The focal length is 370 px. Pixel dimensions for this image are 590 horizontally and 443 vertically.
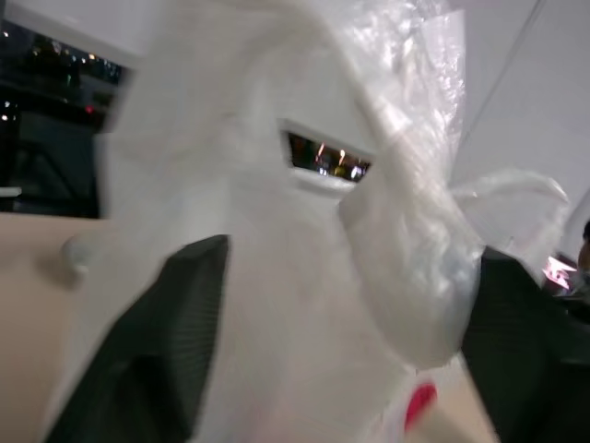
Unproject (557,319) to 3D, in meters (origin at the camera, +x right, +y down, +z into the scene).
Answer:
(0.045, 0.016, 0.061)

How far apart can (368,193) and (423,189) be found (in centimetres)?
1.2

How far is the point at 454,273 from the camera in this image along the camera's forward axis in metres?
0.073

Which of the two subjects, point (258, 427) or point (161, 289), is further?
point (258, 427)

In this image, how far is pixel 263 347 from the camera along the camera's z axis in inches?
5.21

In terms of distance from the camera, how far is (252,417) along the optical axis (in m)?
0.139

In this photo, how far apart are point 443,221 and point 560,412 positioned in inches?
1.47

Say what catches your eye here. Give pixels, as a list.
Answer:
- plastic bag [303, 304]

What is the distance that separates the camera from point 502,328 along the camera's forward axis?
68 mm

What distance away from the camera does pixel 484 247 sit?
75mm

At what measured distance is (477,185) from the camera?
5.51 inches

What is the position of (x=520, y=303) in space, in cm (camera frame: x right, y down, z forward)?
(4.1, 1.4, 6.5)

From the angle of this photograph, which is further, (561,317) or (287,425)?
(287,425)

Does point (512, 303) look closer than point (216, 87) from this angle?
Yes

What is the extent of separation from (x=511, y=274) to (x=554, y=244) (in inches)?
4.52

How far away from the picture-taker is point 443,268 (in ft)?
0.240

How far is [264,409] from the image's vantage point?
13.9cm
